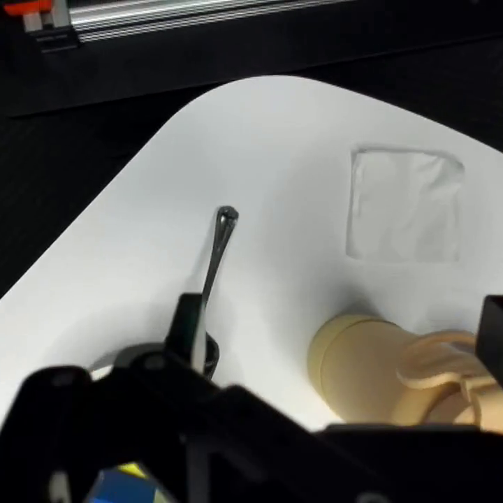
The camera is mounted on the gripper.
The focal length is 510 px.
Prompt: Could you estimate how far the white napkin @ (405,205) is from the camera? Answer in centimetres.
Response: 50.1 centimetres

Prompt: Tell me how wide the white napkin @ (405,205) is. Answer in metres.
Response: 0.111 metres

